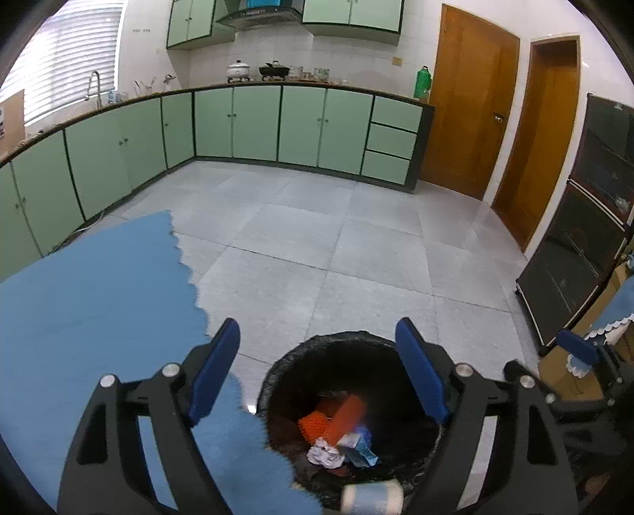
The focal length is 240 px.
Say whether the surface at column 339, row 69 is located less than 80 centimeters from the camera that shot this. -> No
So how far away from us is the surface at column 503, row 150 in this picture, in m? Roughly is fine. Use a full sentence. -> The surface at column 503, row 150 lies at roughly 1.83 meters from the camera.
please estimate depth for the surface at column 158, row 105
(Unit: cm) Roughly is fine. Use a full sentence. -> The distance between the lens and the surface at column 158, row 105 is 138 centimeters.
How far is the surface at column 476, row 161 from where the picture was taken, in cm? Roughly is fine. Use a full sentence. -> The camera is separated from the surface at column 476, row 161 by 205 centimeters.
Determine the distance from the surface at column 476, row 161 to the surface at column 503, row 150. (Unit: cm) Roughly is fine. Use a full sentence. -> The real-world distance between the surface at column 476, row 161 and the surface at column 503, row 150 is approximately 37 centimeters.
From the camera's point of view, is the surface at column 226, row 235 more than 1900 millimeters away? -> No
